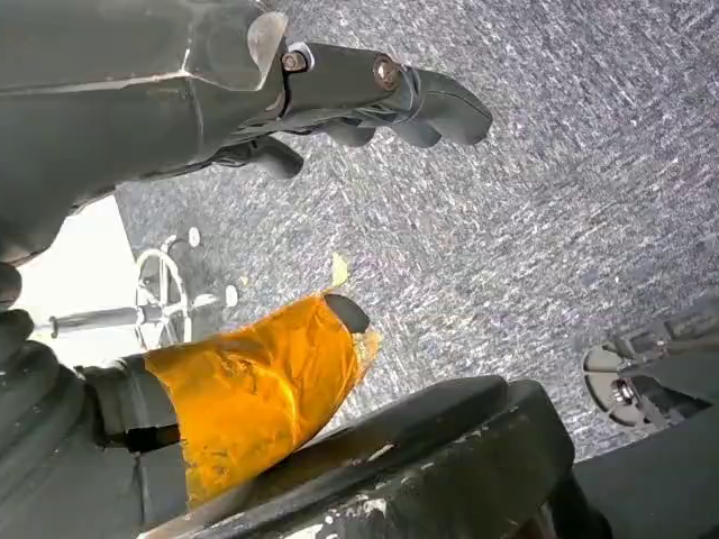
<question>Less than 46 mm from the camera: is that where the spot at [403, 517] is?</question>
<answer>no</answer>
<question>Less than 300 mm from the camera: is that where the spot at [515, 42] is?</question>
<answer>no</answer>
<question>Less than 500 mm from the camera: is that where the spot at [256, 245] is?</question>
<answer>no</answer>
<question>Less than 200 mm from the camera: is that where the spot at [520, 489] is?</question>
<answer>yes</answer>
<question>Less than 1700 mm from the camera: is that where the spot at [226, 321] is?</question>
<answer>yes</answer>
